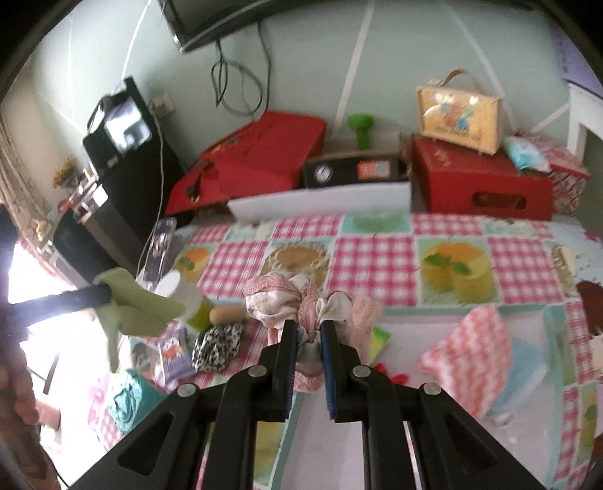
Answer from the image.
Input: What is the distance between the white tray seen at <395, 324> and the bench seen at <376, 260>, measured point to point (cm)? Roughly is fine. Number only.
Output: 11
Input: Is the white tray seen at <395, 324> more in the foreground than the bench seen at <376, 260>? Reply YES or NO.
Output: YES
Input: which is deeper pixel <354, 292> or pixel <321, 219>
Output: pixel <321, 219>
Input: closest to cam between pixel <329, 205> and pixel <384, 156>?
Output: pixel <384, 156>
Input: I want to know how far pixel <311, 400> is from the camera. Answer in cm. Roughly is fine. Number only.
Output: 22
